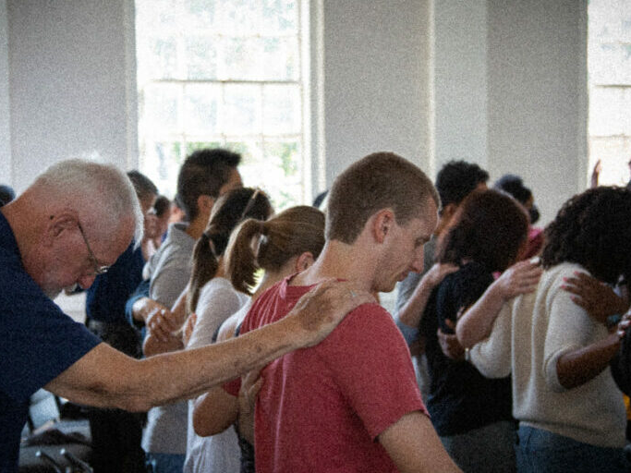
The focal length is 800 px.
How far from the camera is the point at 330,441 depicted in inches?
59.5

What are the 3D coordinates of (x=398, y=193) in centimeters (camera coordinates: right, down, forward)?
(17, -9, 164)

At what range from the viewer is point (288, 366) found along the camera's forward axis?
162 centimetres

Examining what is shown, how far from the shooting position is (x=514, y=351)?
9.28 feet

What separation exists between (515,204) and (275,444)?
6.09 ft

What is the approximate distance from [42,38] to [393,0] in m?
3.27

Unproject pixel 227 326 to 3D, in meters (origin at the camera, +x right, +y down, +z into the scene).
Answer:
(-0.24, 0.25, 2.24)

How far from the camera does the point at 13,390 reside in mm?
1522

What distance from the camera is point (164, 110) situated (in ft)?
25.9

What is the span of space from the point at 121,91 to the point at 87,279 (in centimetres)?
575

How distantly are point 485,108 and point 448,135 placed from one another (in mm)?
441

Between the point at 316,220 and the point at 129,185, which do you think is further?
the point at 316,220

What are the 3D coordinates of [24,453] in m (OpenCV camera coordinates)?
(-1.50, 1.11, 4.10)

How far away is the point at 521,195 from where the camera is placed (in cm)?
589

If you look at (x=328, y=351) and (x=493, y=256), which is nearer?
(x=328, y=351)

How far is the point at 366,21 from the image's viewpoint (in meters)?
7.67

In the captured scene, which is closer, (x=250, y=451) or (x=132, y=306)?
(x=250, y=451)

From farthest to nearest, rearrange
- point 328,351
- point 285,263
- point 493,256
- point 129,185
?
point 493,256 → point 285,263 → point 129,185 → point 328,351

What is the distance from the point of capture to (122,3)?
286 inches

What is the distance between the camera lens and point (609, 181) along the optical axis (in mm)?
8508

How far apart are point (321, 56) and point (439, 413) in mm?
5339

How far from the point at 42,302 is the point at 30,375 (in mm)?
142

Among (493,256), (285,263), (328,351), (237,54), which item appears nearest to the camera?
(328,351)
